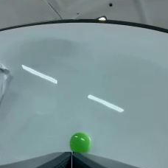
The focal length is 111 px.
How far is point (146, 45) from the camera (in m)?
0.23
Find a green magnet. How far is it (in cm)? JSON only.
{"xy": [79, 142], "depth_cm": 14.9}
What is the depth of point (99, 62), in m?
0.22
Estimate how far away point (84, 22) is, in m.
0.33
